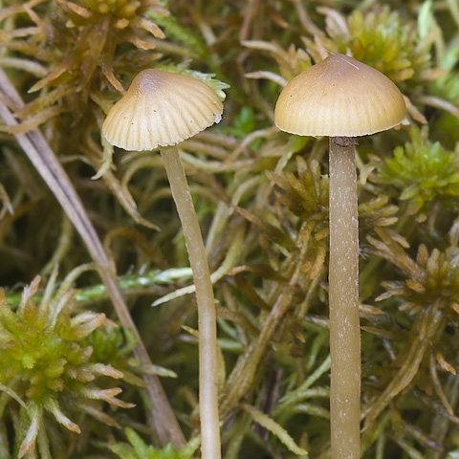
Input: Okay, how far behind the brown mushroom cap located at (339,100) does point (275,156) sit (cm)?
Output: Roughly 3.7 cm
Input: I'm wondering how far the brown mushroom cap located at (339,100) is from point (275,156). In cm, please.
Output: Roughly 3.8 cm
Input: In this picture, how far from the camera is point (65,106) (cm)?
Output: Roughly 15.7 cm
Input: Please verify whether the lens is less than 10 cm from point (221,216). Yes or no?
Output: No
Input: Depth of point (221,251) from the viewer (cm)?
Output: Roughly 16.2 cm
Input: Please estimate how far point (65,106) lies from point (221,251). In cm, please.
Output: Roughly 3.4 cm
